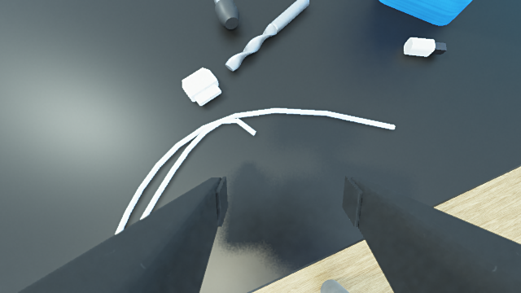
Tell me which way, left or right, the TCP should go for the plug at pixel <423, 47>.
right
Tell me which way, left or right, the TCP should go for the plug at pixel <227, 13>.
left
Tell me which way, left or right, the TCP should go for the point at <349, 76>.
right
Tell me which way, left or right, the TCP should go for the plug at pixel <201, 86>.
left
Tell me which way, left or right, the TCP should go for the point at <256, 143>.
left
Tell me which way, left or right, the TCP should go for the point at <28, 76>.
left
